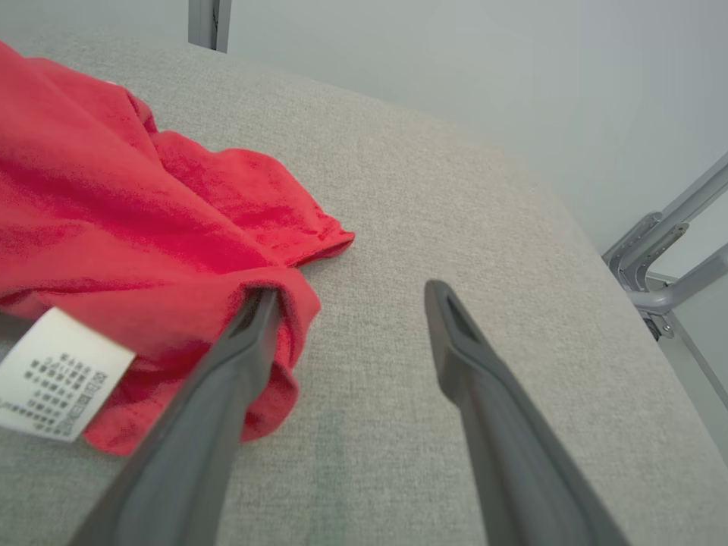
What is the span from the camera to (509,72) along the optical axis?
0.65 meters

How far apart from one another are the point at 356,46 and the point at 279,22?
0.13 m

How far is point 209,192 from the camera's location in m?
0.17

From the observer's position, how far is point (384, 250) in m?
0.22

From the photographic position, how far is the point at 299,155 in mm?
255

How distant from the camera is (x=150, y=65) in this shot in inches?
11.02

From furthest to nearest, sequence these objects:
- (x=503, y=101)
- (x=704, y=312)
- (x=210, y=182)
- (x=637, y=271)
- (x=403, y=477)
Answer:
1. (x=637, y=271)
2. (x=704, y=312)
3. (x=503, y=101)
4. (x=210, y=182)
5. (x=403, y=477)

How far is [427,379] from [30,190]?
172 millimetres

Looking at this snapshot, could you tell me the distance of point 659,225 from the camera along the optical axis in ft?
2.84

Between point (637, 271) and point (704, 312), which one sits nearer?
point (704, 312)

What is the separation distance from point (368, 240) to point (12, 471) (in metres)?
0.18

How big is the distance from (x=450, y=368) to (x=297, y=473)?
83 millimetres

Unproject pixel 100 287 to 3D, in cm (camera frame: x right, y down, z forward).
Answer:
(-8.3, 0.4, 11.3)

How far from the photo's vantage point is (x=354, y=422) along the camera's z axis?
0.15m

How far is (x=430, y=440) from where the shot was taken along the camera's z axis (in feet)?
0.52

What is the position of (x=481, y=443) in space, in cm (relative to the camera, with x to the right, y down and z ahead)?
(2.3, 3.3, 7.2)

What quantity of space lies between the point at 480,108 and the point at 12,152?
2.385 feet

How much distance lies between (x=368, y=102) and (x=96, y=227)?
0.32 m

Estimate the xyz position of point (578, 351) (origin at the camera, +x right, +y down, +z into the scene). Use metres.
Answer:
(0.133, 0.049, 0.232)

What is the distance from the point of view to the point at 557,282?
0.895 ft

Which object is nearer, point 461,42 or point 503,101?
point 461,42

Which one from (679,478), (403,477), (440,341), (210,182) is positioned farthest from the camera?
(679,478)

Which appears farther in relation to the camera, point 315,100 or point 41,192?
point 315,100
